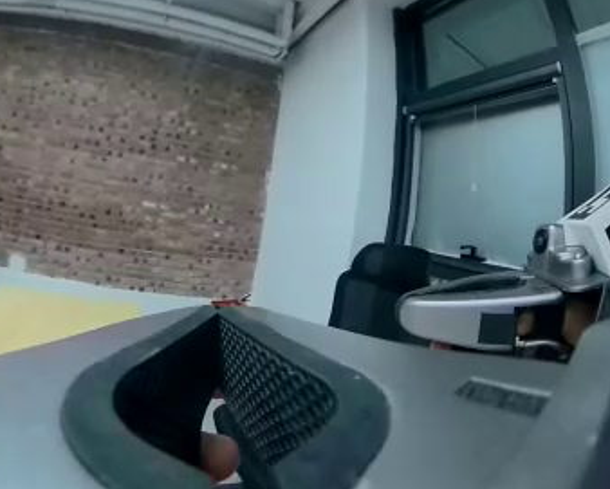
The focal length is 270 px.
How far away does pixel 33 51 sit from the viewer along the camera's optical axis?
101.5cm

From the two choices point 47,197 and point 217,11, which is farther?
point 217,11

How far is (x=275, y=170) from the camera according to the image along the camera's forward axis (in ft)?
7.516

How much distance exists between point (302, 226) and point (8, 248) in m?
2.239

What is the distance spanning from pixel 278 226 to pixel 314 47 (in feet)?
4.707

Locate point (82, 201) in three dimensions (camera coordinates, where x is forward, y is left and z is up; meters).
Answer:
(1.549, 1.620, 0.246)

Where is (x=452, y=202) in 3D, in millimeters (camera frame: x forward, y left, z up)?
(1399, -752, 178)

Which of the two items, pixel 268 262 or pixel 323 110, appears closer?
pixel 323 110

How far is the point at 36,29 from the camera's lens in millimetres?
970

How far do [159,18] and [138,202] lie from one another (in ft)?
4.759

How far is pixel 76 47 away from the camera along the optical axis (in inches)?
47.74

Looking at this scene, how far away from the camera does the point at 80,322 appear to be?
705mm

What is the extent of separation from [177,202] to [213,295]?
862 mm

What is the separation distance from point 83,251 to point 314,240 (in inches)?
66.98

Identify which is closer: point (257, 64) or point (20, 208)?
point (20, 208)

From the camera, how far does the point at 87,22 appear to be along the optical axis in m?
1.193

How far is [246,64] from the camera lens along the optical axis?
6.648 ft

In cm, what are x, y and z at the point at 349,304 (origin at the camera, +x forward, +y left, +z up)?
(125.3, -19.3, -25.7)

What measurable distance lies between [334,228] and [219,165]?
1.124 meters

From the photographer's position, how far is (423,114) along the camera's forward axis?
1.427m

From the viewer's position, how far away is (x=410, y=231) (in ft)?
5.154
